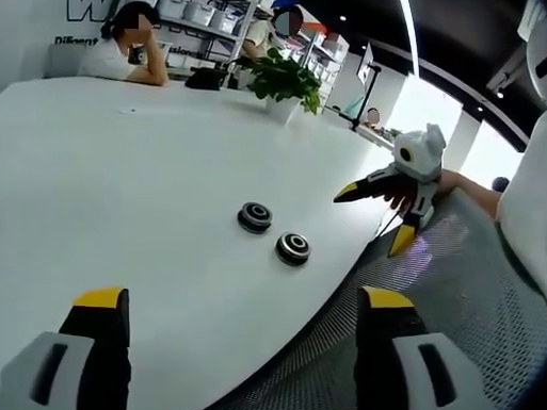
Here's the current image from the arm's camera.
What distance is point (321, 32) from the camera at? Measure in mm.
3119 millimetres
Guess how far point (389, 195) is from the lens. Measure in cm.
35 centimetres
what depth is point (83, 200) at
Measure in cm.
20 centimetres
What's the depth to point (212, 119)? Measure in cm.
62 centimetres
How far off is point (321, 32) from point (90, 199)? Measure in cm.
439 centimetres
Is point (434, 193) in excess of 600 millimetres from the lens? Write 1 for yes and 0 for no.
0
